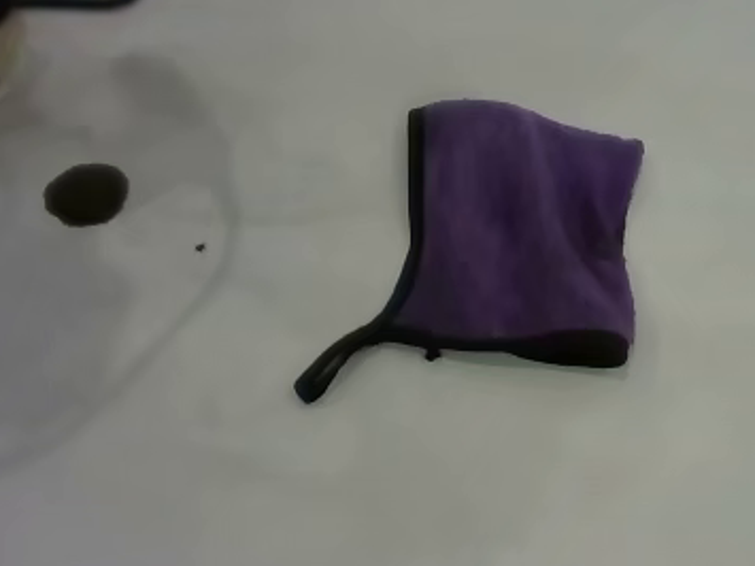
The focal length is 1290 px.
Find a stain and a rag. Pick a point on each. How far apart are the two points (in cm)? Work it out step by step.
Stain: at (86, 192), depth ≈ 58.7 cm
Rag: at (519, 237), depth ≈ 56.9 cm
Difference across the image ≈ 19.7 cm
Depth difference = 58.7 - 56.9 = 1.8 cm
Straight-line distance = √(difference across the image² + depth difference²) = √(19.7² + 1.8²) = 19.8 cm
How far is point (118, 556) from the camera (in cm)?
49.6
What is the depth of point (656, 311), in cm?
56.2
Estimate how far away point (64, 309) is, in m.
0.553
